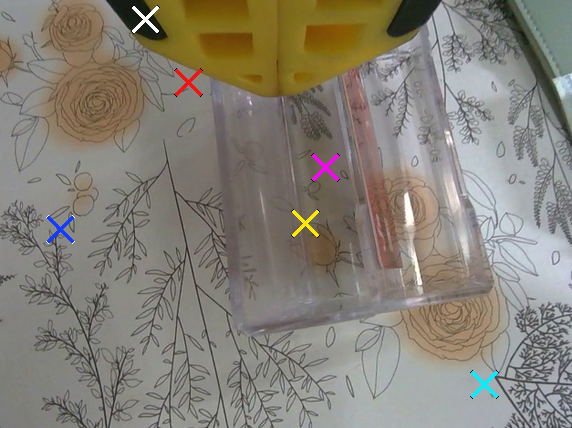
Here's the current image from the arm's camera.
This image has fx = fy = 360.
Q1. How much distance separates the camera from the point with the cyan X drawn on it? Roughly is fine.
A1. 0.13 m

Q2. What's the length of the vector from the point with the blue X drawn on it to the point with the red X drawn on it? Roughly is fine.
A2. 0.08 m

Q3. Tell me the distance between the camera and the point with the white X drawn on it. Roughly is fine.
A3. 0.06 m

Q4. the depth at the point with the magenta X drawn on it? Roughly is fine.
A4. 0.15 m

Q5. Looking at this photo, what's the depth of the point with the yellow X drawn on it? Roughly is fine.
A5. 0.14 m

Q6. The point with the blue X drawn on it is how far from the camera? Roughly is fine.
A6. 0.15 m

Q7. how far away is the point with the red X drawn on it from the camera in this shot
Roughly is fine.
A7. 0.16 m

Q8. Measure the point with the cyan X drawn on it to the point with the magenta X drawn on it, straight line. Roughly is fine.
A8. 0.10 m

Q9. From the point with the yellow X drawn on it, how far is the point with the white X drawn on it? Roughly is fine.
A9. 0.10 m

